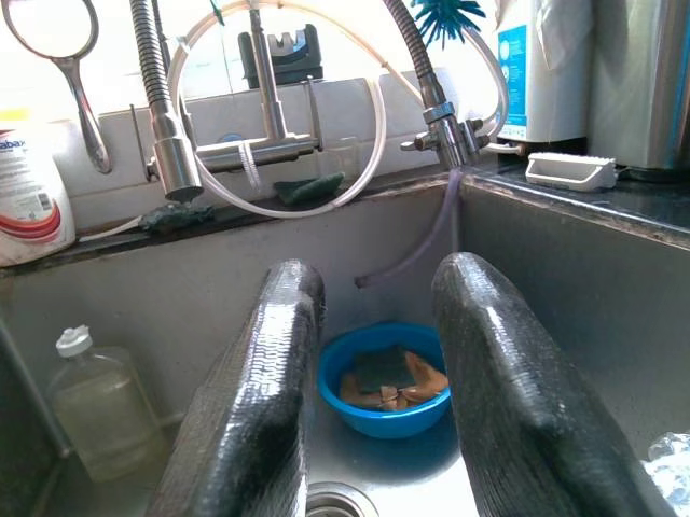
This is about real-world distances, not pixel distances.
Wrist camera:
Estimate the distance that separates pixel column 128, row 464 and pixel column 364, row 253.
12.9 in
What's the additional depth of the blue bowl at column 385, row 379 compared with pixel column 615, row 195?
5.1 in
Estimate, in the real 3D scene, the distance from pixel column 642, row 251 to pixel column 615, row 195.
3.0 in
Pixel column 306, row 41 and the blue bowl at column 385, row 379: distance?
15.0 in
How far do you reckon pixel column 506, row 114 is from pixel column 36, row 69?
18.5 in
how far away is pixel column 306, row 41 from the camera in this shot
18.5 in
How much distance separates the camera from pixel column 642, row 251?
11.1 in
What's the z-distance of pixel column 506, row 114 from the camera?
14.5 in
